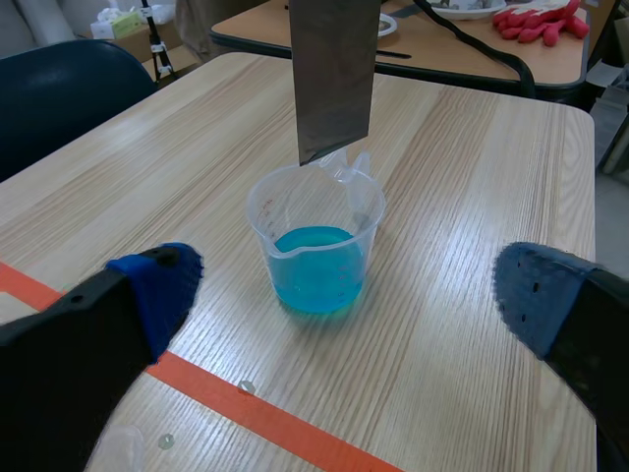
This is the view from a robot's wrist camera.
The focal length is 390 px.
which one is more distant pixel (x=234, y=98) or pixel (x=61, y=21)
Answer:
pixel (x=61, y=21)
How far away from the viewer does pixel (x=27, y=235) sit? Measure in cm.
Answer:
37.8
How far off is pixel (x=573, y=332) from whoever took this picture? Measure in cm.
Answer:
8.5
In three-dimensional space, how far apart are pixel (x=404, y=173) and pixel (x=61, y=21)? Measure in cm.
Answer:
251.5
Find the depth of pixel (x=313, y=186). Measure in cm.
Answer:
30.6
